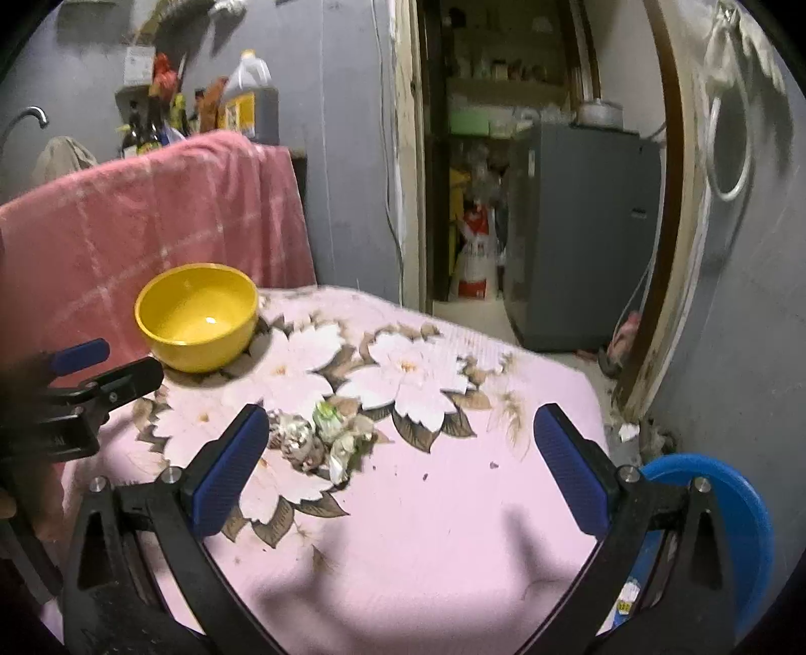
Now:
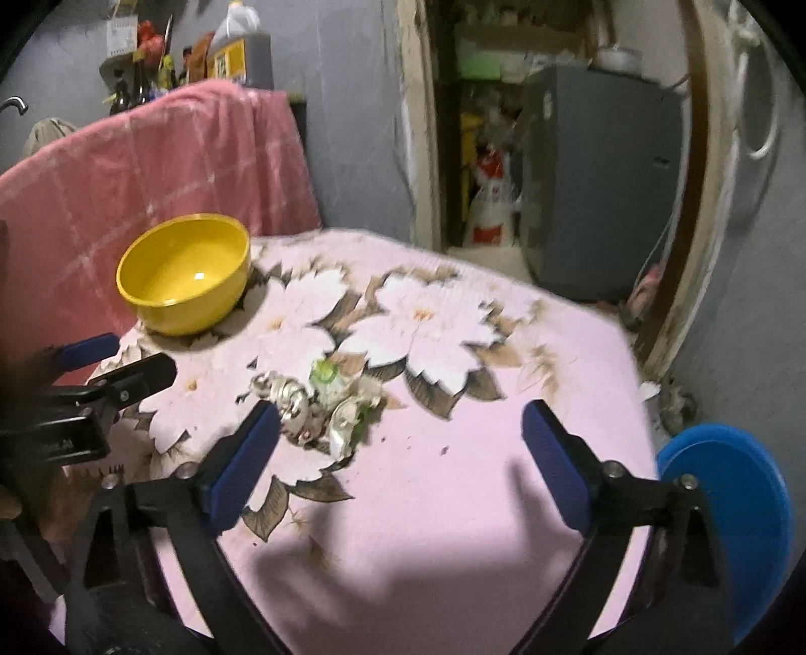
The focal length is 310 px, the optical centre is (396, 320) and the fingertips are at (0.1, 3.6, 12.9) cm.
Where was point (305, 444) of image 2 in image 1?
[308, 470]
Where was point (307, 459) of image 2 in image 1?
[309, 482]
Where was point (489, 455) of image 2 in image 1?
[464, 481]
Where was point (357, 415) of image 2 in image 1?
[354, 446]
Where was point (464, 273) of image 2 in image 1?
[444, 331]
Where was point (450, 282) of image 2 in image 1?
[432, 339]
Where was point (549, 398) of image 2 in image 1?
[513, 436]
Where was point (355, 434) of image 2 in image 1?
[351, 463]
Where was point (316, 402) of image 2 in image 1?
[318, 436]
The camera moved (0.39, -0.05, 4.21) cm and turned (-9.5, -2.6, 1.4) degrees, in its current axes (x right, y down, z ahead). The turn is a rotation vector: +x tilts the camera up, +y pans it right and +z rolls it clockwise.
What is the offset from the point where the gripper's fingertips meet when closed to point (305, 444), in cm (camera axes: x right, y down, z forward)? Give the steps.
In image 1: (308, 470)
Lens distortion: too large to triangulate
Estimated depth ≈ 17.4 cm
Right of the camera ≈ -5.6 cm
Down from the camera ≈ 7.6 cm
From the fingertips = (right, down, depth) - fingertips = (-5.6, 7.6, 17.4) - (0.1, 3.6, 12.9) = (-5.7, 4.0, 4.5) cm
Between the fingers? no
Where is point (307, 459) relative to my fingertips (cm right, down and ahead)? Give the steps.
In image 1: (309, 482)
Lens distortion: too large to triangulate
Estimated depth ≈ 16.6 cm
Right of the camera ≈ -5.3 cm
Down from the camera ≈ 8.3 cm
From the fingertips = (right, down, depth) - fingertips = (-5.3, 8.3, 16.6) - (0.1, 3.6, 12.9) = (-5.4, 4.7, 3.7) cm
Between the fingers? no
